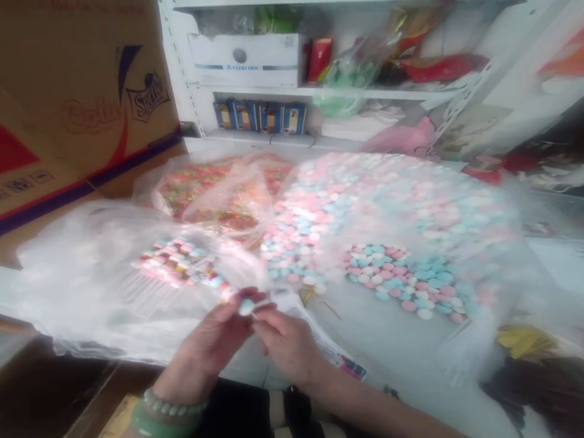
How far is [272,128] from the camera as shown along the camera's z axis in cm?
117.2

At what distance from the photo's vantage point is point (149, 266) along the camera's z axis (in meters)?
0.39

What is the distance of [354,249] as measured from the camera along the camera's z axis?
47.9cm

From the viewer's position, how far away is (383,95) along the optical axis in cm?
83.3

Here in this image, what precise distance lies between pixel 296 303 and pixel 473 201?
0.51m

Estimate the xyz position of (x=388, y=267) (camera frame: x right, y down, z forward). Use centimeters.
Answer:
(22.6, 15.3, 47.8)

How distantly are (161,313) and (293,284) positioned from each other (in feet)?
0.94

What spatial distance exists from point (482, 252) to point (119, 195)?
963 mm

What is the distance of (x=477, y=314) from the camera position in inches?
16.89

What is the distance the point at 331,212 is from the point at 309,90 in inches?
32.48

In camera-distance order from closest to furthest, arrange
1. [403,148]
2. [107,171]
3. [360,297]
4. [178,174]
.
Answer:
[360,297] < [107,171] < [178,174] < [403,148]

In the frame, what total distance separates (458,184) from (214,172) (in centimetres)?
66.2

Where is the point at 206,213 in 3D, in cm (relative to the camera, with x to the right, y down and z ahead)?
(-27.5, -2.1, 59.5)

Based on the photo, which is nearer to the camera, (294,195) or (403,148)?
(294,195)

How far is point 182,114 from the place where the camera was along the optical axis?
131.5 centimetres

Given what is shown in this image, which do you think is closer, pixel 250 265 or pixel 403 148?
pixel 250 265

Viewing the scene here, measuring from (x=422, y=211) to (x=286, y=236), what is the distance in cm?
32.6

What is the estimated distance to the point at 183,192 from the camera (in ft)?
1.91

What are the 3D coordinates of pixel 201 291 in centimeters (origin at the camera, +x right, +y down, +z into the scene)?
(-20.6, 21.8, 41.5)

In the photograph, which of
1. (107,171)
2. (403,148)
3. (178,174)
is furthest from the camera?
(403,148)

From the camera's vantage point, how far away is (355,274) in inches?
18.28

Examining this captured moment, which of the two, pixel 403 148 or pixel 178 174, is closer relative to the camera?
pixel 178 174

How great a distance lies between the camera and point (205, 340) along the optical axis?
234mm
